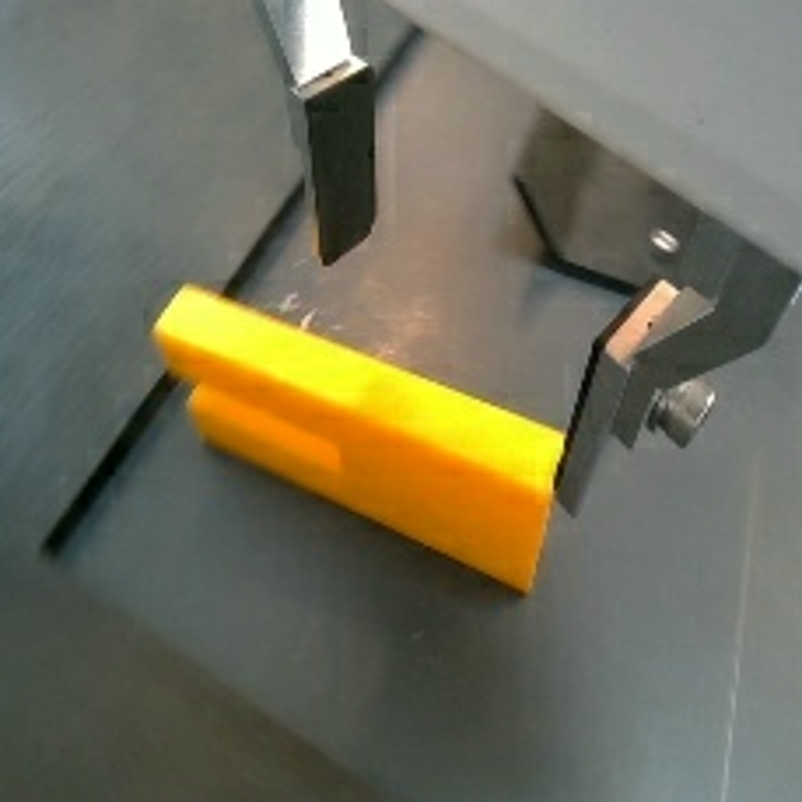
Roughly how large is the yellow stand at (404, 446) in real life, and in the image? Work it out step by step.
Actual span ≈ 14.8 cm
Endpoints: (155, 328), (544, 513)
Span in the image = √((544 - 155)² + (513 - 328)²) = 431 px
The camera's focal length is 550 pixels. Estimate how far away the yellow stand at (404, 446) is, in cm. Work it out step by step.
Depth = focal length × actual span / span in the image = 550 × 14.8 / 431 = 18.9 cm
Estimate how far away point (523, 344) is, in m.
0.261
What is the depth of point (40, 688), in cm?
15.5
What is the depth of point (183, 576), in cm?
21.5
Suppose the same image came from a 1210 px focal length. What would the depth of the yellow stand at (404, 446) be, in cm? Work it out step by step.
Depth = focal length × actual span / span in the image = 1210 × 14.8 / 431 = 41.5 cm
